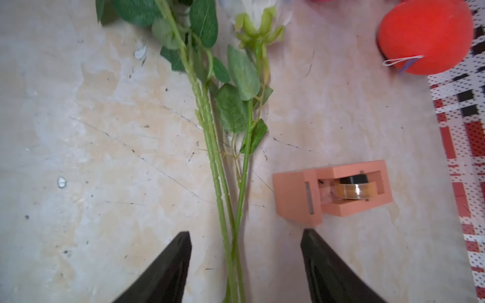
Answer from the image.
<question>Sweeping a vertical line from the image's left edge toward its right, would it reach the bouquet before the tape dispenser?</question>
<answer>yes</answer>
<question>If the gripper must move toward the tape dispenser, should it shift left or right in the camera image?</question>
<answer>right</answer>
